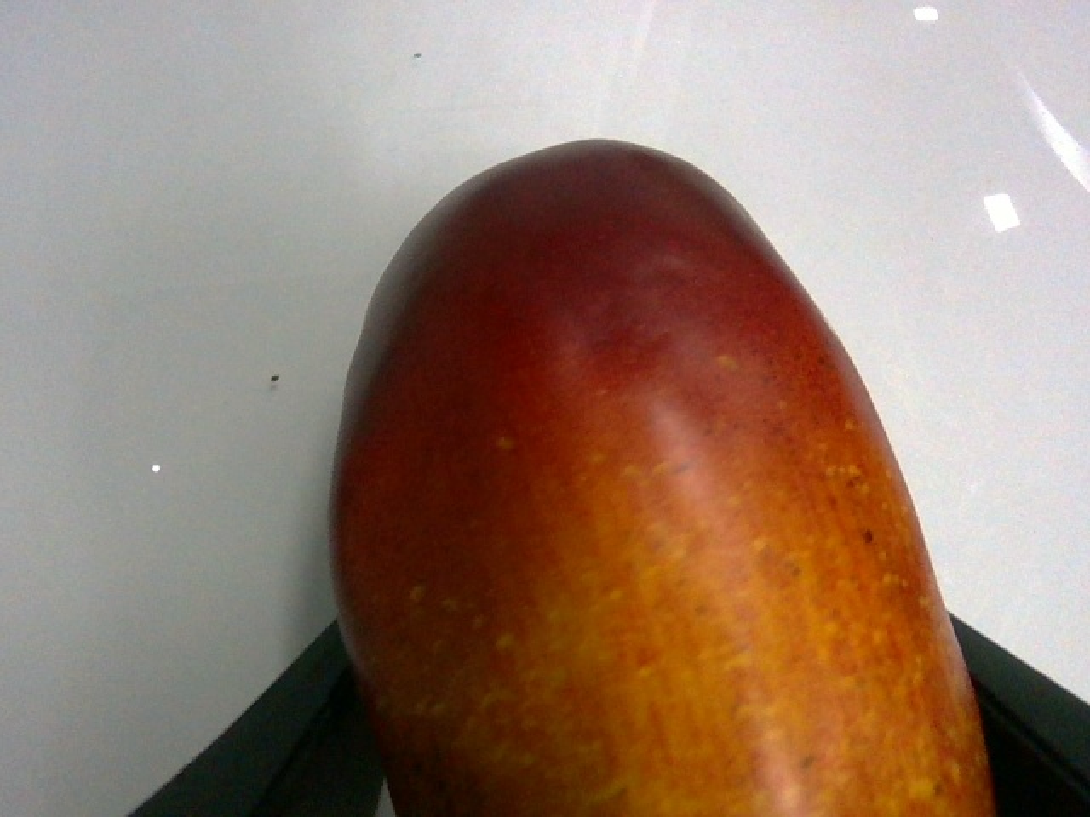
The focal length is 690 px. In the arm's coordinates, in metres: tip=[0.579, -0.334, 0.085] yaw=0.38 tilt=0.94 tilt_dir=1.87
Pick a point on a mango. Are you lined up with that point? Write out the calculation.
Mango: at (648, 513)
Spot straight below the gripper: (621, 578)
Offset right in the image ~ -0.005 m (measured parallel to the ground, though from here the point appears right of the landing spot)
Offset up in the image ~ -0.002 m
Image right, in the arm's axes = (cos(yaw), sin(yaw)) = (cos(0.38), sin(0.38)) = (0.929, 0.371)
Image up, in the arm's axes = (-sin(yaw), cos(yaw)) = (-0.371, 0.929)
Move = offset right * image right + offset up * image up = -0.005 * (0.929, 0.371) + (-0.002) * (-0.371, 0.929) = (-0.004, -0.004) m
New position = tip + move = (0.579, -0.334) + (-0.004, -0.004) = (0.575, -0.338) m
Distance to move = sqrt((-0.004)**2 + (-0.004)**2) = 0.006 m
Lined up (within 0.02 m)? 0.006 < 0.02, so yes
